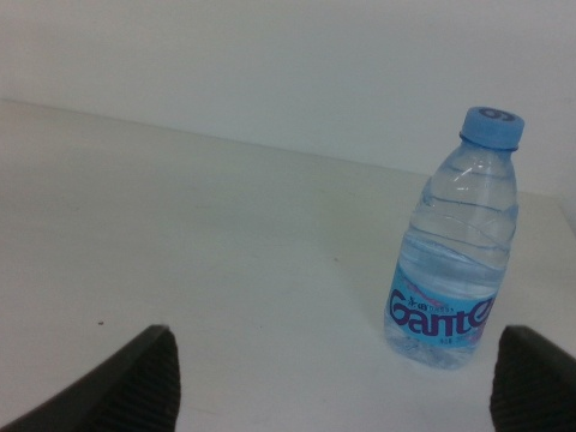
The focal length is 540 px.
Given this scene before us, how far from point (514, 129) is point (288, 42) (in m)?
0.366

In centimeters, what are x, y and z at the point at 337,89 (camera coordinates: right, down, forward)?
(5.7, -14.4, 61.5)

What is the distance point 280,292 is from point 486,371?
153mm

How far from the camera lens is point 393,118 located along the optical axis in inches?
24.40

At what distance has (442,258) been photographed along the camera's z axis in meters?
0.316

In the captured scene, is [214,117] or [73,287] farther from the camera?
[214,117]

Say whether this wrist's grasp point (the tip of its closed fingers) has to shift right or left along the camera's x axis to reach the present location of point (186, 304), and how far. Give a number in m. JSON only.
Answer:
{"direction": "left", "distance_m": 0.082}

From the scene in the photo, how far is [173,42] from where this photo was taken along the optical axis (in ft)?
2.043

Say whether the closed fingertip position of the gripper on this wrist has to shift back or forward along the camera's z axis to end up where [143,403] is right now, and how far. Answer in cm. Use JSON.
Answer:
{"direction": "back", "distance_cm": 2.1}

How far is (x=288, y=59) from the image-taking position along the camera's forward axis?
1.995ft

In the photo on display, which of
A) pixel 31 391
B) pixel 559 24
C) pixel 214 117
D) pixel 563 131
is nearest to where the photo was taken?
pixel 31 391

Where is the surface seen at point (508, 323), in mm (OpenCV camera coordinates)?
(166, 81, 404)

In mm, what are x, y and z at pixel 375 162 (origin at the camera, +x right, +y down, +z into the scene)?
(105, -64, 649)

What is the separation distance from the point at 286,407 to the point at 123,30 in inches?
19.08

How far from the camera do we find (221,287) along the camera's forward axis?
402 millimetres

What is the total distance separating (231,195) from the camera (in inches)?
20.96

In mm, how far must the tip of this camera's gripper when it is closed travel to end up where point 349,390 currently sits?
225

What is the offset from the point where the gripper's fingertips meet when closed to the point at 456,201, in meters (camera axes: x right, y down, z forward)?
(0.085, -0.040, 0.190)

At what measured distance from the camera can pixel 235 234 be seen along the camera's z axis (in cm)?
46.9

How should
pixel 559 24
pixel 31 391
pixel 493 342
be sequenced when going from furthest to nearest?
1. pixel 559 24
2. pixel 493 342
3. pixel 31 391

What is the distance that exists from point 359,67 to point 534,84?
0.188m

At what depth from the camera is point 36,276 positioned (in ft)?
1.283

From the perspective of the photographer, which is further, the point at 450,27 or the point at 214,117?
the point at 214,117

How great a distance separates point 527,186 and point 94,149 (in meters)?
0.489

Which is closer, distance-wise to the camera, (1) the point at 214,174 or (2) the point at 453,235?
(2) the point at 453,235

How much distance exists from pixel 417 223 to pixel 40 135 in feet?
1.464

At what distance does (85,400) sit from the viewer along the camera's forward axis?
0.085m
